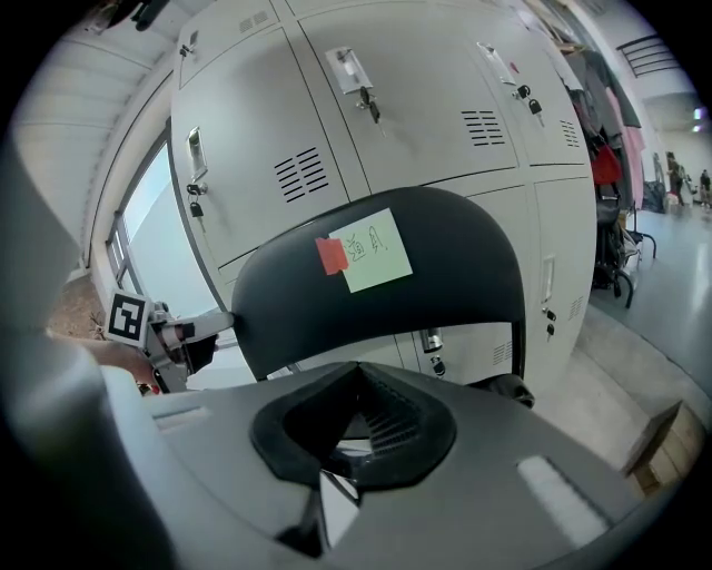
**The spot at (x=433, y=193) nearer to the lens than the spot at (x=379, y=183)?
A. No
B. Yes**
B.

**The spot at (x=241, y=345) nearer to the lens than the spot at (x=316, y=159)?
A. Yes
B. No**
B.

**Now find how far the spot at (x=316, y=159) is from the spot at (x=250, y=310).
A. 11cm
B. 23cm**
B.

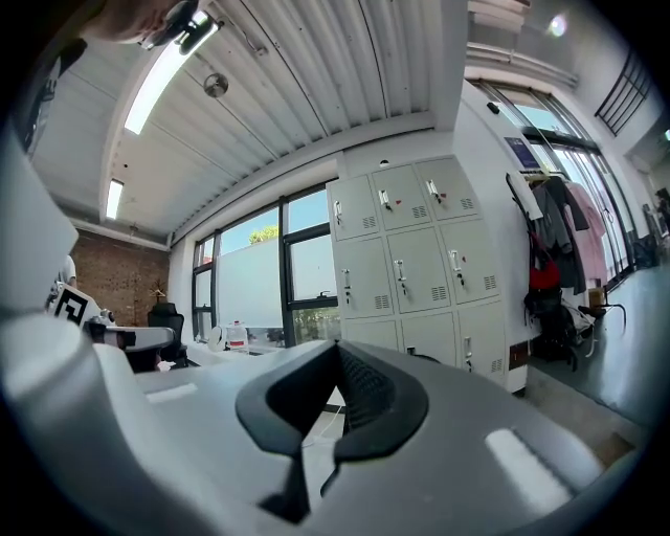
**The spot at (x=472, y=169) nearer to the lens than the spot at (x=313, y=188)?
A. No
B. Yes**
B.

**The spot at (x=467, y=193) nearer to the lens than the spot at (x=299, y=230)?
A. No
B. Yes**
B.

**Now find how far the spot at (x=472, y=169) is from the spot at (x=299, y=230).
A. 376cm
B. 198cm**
B.

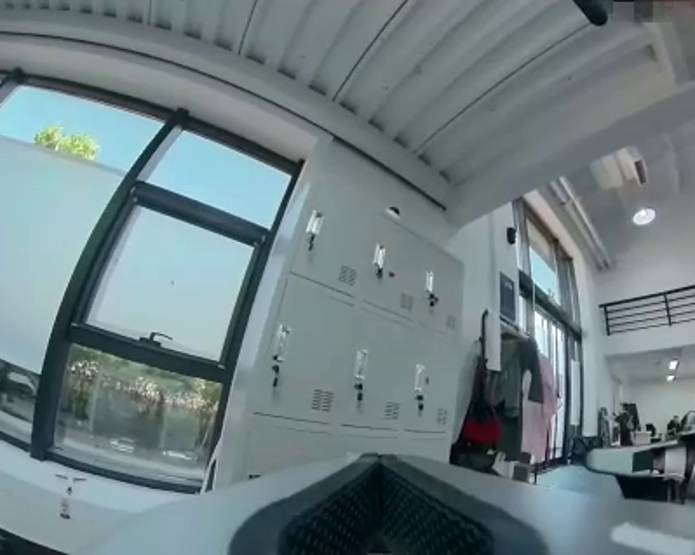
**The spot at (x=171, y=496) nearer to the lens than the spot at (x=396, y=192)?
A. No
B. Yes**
B.

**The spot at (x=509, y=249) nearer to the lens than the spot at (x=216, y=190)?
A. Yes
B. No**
B.

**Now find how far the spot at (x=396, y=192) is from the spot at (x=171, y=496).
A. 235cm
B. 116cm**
A.

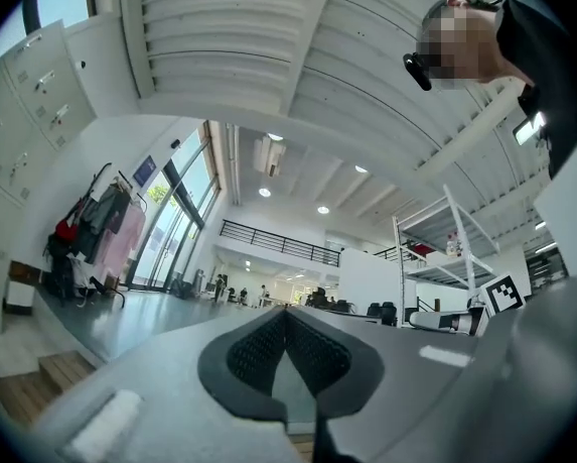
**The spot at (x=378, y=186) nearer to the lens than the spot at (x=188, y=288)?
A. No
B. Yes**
A.

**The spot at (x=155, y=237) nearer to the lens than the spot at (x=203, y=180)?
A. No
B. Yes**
B.

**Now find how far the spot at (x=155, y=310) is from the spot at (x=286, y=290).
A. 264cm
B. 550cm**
B.

